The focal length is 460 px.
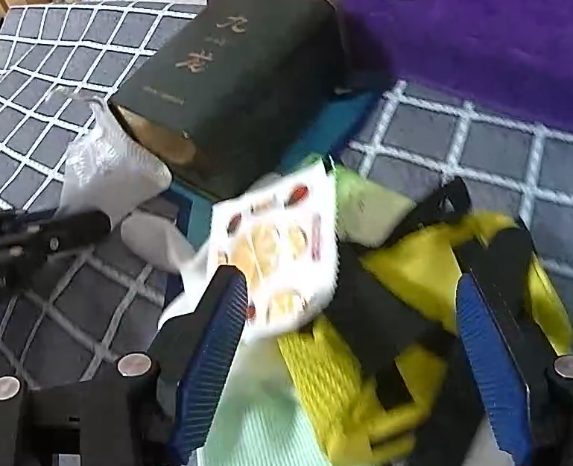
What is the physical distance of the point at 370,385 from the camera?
142 mm

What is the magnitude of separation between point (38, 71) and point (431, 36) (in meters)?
0.36

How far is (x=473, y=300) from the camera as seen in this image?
0.10 meters

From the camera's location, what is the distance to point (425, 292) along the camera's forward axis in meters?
0.16

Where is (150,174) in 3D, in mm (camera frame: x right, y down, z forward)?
(-75, -30, 244)

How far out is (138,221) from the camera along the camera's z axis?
0.25 metres

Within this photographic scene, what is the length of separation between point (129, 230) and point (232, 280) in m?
0.15

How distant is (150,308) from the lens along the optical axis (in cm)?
22.3

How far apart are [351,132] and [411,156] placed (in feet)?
0.13

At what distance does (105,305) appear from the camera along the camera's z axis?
0.23 metres

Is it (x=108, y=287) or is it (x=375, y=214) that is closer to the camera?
(x=375, y=214)

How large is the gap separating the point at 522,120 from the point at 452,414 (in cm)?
16.9

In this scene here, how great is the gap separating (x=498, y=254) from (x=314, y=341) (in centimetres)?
7.0

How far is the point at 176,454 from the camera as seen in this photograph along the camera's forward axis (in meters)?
0.07

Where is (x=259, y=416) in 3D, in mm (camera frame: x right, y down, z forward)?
(-12, 72, 171)

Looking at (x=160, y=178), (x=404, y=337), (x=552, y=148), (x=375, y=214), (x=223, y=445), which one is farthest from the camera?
(x=160, y=178)

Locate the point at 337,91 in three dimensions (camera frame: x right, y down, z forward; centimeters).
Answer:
(3.0, -8.5, 26.7)

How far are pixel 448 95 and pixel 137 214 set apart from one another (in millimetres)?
192

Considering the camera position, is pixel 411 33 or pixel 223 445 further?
pixel 411 33

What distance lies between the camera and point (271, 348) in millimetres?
170

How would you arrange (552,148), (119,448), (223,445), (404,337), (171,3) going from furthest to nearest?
(171,3), (552,148), (223,445), (404,337), (119,448)

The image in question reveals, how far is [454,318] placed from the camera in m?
0.16

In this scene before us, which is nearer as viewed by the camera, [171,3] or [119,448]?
[119,448]
